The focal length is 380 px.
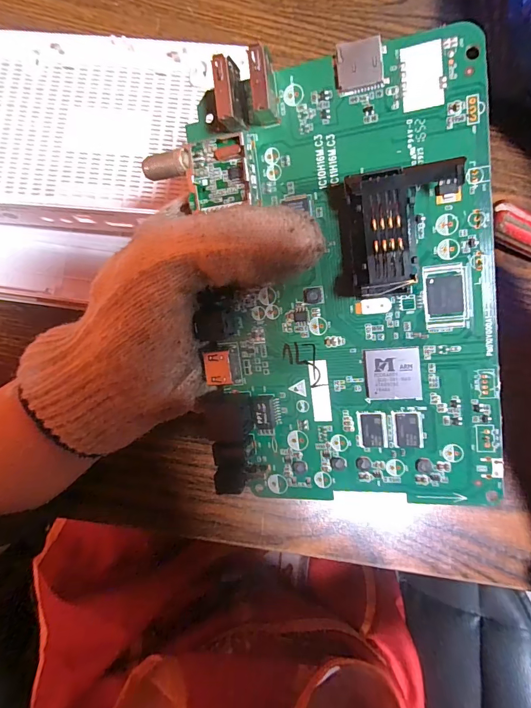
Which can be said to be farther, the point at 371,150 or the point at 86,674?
the point at 86,674

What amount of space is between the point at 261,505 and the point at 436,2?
1.226 ft

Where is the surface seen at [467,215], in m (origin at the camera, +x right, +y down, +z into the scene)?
(0.068, -0.047, 0.122)

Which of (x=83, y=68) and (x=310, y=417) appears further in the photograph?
(x=83, y=68)

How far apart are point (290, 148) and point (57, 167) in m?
0.16

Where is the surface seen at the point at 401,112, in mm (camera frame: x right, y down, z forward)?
(46, -81, 121)

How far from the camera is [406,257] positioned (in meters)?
0.12

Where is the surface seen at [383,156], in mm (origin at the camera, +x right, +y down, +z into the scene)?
(41, -69, 126)

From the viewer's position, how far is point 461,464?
0.463 ft

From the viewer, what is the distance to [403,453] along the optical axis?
0.483ft

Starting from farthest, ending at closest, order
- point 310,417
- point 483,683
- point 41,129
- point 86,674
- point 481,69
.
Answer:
point 483,683, point 86,674, point 41,129, point 310,417, point 481,69

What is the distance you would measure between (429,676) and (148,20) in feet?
2.30

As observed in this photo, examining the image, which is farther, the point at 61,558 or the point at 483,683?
the point at 483,683

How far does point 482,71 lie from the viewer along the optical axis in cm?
11.1

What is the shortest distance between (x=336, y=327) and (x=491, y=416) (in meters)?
0.06

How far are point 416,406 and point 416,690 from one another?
41.9 cm

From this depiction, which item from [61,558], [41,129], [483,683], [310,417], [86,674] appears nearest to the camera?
[310,417]

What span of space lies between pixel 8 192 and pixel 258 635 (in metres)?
0.39

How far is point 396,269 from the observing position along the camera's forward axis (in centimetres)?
12.2

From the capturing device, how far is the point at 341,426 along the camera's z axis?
15.3 centimetres

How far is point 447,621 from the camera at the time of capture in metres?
0.46

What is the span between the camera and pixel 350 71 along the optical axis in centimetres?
12.1

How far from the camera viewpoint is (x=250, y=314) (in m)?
0.15
